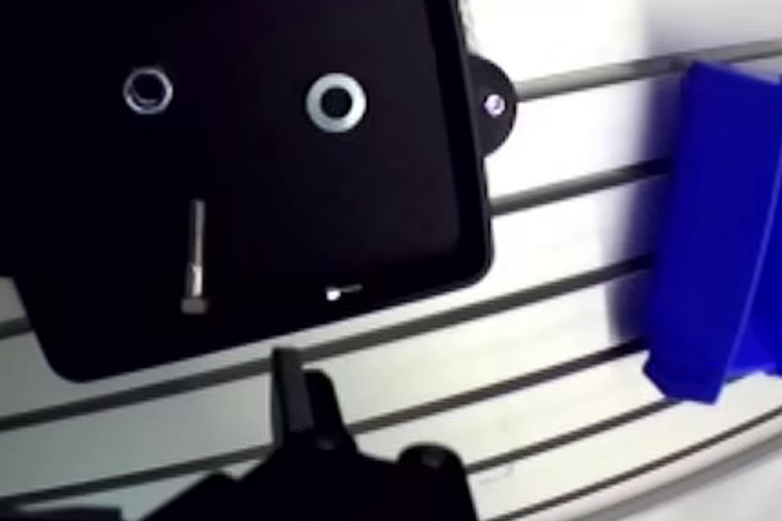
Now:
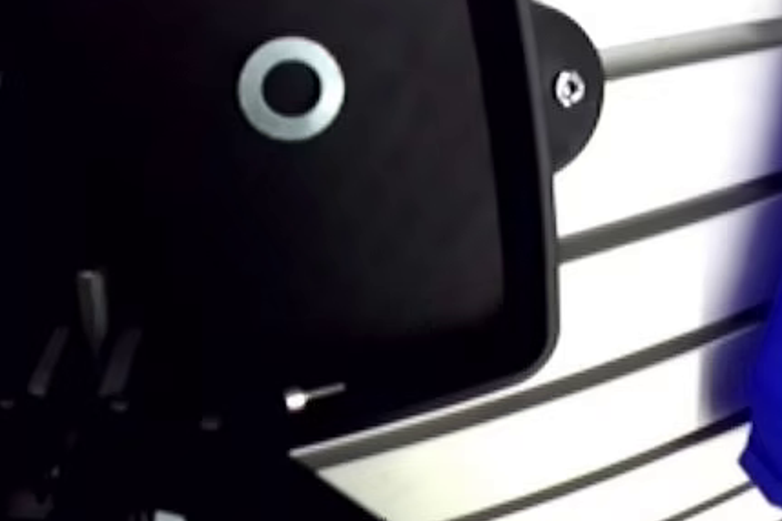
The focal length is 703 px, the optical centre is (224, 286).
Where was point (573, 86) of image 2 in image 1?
[497, 103]
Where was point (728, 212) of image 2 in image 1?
[611, 187]
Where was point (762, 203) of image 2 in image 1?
[637, 183]
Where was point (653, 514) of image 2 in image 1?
[584, 418]
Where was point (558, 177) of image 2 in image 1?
[488, 160]
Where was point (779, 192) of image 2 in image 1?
[649, 175]
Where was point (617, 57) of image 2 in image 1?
[525, 88]
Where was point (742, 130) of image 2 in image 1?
[618, 133]
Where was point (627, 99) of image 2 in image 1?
[533, 115]
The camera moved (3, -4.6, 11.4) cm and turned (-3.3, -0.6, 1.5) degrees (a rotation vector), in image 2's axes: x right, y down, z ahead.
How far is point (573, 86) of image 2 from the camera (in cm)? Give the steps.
Match in image 1: (497, 103)
Lens distortion: too large to triangulate
Depth by eye ≈ 14.6 cm
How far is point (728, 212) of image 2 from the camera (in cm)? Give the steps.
Match in image 1: (611, 187)
Lens distortion: too large to triangulate
Depth by eye ≈ 17.6 cm
